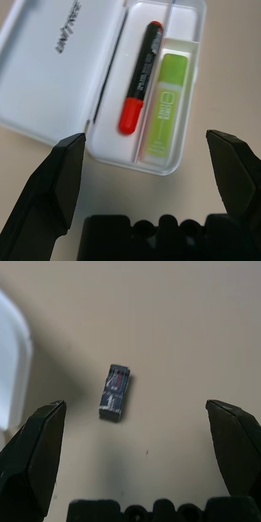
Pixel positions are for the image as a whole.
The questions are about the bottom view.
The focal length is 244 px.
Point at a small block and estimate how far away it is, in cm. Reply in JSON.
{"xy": [114, 393], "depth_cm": 17.9}
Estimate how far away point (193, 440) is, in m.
0.18
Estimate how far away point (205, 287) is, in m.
0.25
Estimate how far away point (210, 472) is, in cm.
17.1
